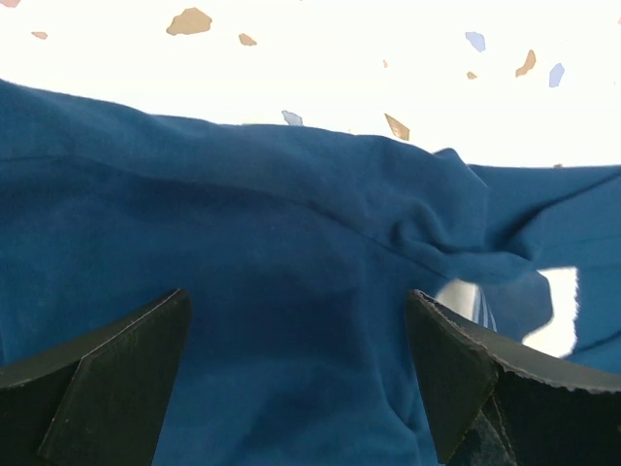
Please give distance of the point at (131, 395) from the point at (359, 354). Use centimetres.
=> 10.7cm
Please give distance of the point at (210, 52) from the point at (511, 110). Use centimetres.
=> 16.1cm
Please give distance of the point at (172, 233) from the point at (446, 83). Use centimetres.
=> 15.3cm
What is the depth separation between the point at (131, 395) and the point at (511, 110), the farther of the two (centimetres)?
=> 10.7cm
How far off is the point at (151, 318) from whoever took this picture (centimetres)?
=> 11.3cm
